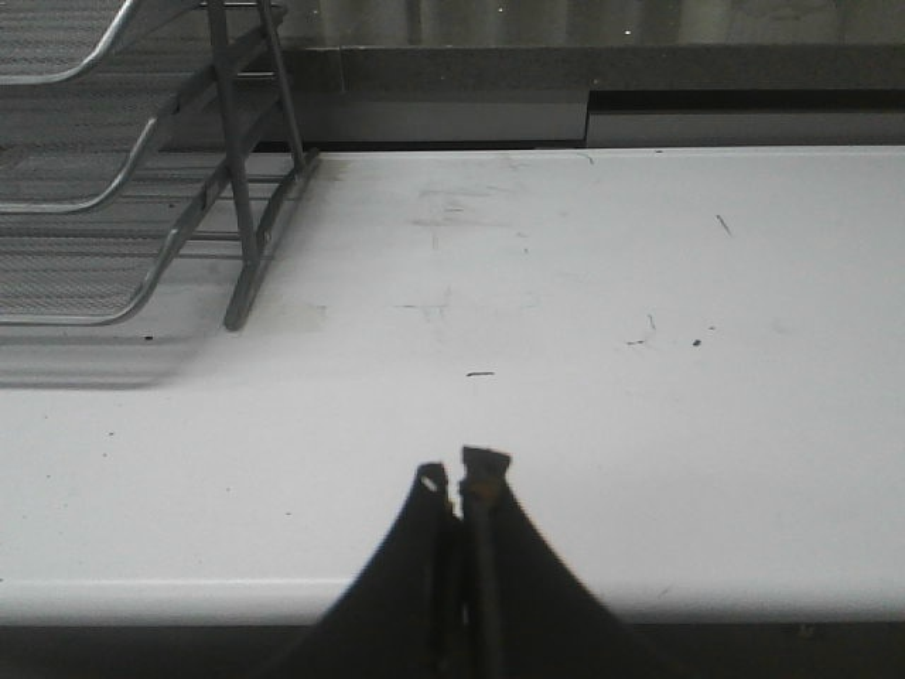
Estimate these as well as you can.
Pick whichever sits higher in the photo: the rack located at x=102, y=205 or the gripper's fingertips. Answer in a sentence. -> In the photo, the rack located at x=102, y=205 appears higher than the gripper's fingertips.
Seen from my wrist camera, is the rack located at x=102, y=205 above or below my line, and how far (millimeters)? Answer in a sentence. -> For the arm to point straight at the rack located at x=102, y=205, its up/down shift in the gripper's own frame is 6 mm up.
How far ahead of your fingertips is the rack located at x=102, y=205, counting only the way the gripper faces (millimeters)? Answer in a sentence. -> Looking down the gripper's axis, the fingertips are behind the rack located at x=102, y=205 by 234 mm.
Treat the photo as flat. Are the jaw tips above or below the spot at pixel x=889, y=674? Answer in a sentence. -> The jaw tips appear above the spot at pixel x=889, y=674 in the photo.
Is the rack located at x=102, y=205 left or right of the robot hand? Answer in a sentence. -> In this image, the rack located at x=102, y=205 sits on the gripper's left.
